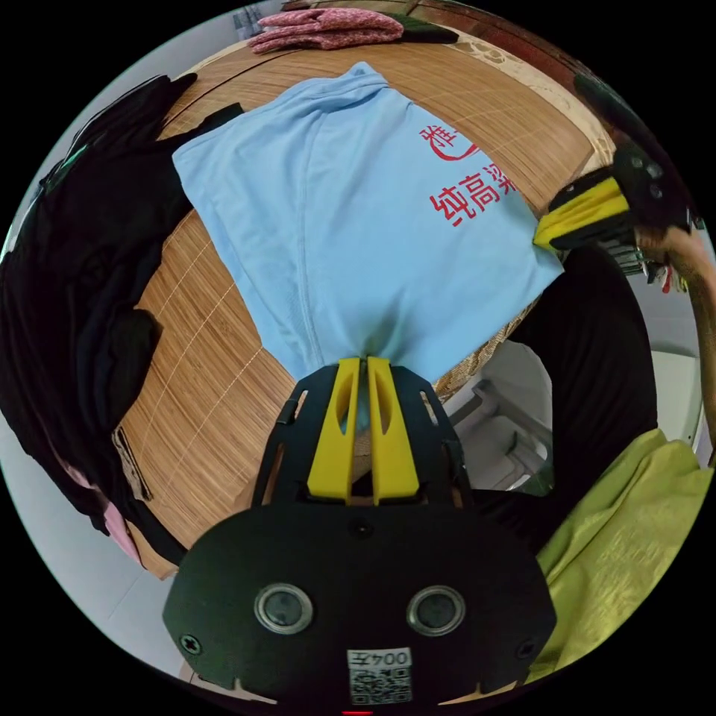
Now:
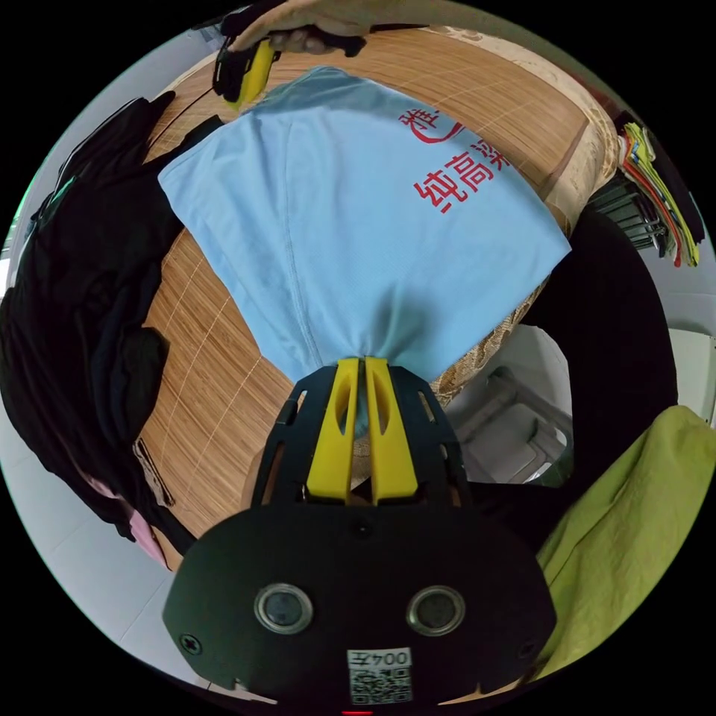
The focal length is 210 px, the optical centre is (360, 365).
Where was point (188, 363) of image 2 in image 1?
[181, 350]
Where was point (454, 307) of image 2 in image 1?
[455, 316]
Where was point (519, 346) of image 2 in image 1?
[504, 362]
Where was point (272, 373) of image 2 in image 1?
[271, 366]
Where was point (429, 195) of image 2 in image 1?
[442, 208]
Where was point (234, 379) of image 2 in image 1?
[230, 370]
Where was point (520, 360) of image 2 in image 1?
[504, 375]
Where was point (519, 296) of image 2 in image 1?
[513, 311]
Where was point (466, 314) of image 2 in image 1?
[466, 323]
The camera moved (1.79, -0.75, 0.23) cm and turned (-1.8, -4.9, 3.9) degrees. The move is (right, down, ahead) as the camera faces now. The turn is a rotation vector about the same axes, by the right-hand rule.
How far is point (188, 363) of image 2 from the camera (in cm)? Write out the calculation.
Same point in image 1: (181, 350)
Lens distortion: too large to triangulate
Depth by eye ≈ 20.7 cm
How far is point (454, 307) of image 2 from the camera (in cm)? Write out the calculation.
Same point in image 1: (455, 316)
Lens distortion: too large to triangulate
Depth by eye ≈ 16.9 cm
